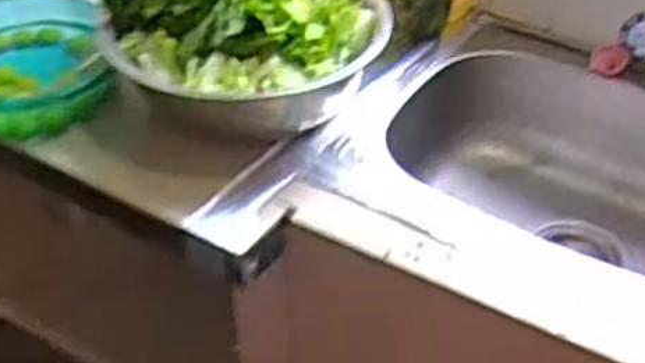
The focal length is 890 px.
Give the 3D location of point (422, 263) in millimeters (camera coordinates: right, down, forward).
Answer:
(97, 78, 851)

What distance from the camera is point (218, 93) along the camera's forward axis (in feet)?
3.125

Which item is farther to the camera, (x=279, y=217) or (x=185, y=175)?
(x=185, y=175)

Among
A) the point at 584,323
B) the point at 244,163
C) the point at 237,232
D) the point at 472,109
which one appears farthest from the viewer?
the point at 472,109

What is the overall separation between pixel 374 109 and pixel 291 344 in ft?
0.948

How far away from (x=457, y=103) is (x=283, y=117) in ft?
1.026

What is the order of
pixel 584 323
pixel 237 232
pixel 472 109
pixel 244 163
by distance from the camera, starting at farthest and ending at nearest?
1. pixel 472 109
2. pixel 244 163
3. pixel 237 232
4. pixel 584 323

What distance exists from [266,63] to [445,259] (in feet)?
0.957

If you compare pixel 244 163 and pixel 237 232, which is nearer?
pixel 237 232

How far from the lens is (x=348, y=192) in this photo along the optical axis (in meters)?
0.956

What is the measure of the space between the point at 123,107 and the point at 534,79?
53.8 cm

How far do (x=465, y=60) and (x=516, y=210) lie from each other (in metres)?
0.218

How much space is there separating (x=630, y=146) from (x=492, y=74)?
20.9 centimetres

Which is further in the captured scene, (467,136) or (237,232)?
(467,136)

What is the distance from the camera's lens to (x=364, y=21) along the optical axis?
39.84 inches

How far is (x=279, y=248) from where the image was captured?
93.7 cm

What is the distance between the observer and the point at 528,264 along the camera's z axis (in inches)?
33.62

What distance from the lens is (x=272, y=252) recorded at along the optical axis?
0.940 meters

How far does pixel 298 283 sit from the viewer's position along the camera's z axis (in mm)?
965

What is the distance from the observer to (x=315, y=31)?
1013 millimetres

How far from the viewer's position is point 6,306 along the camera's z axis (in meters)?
1.639

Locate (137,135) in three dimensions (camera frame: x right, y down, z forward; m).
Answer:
(-0.210, -0.054, 1.045)

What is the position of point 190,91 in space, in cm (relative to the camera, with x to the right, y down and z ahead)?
(-13.8, -9.6, 95.4)
